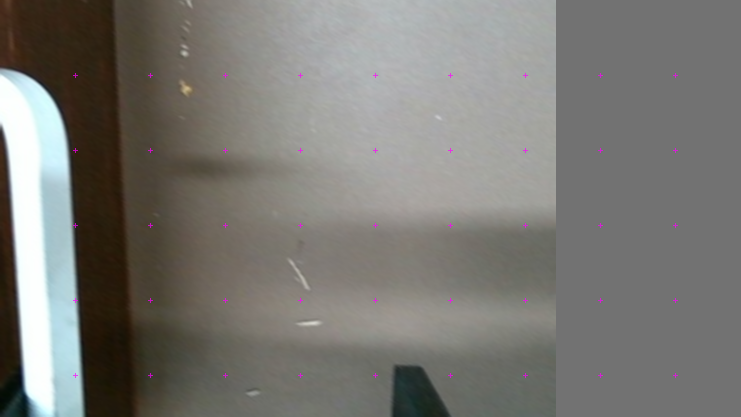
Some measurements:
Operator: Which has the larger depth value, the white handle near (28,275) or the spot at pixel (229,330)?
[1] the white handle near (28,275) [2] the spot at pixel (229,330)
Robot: [2]
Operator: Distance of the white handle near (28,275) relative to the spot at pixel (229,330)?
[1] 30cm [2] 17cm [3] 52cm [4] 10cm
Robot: [2]
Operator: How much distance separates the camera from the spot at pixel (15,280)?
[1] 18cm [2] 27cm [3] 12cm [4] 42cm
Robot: [1]
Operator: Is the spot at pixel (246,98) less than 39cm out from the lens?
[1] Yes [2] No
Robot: [1]
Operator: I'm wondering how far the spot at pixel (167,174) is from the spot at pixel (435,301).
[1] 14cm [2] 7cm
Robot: [1]
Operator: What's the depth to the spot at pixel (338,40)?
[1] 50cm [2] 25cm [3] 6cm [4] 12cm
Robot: [2]
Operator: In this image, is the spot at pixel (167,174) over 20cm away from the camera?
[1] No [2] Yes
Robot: [2]
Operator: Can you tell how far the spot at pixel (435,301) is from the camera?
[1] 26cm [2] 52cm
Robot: [1]
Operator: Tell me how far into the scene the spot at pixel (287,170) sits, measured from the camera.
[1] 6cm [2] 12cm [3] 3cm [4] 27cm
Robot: [4]
